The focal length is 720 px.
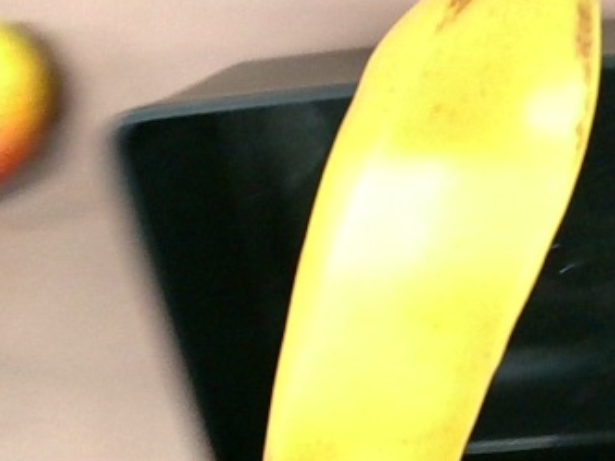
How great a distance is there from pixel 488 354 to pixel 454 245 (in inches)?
0.82

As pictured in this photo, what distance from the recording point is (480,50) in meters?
0.10

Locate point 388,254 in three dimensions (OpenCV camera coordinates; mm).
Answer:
(12, 3, 104)

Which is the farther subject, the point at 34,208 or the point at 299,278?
the point at 34,208

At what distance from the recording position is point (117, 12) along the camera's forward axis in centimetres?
30.6

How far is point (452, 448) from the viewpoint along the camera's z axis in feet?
0.39

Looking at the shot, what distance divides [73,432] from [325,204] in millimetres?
343

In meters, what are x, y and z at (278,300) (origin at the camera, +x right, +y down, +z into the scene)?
(-0.013, 0.033, 0.346)

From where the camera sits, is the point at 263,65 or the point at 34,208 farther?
the point at 34,208

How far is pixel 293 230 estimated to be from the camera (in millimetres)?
331

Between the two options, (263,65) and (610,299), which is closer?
(263,65)

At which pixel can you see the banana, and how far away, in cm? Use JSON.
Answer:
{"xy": [423, 317], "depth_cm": 10.7}

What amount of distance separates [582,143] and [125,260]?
11.41 inches

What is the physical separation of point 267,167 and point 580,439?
0.22 meters

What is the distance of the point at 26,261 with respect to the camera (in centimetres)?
36.4

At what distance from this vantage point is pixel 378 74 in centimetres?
10.9

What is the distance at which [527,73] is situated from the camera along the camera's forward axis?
0.09m

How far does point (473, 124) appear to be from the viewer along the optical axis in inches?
3.75
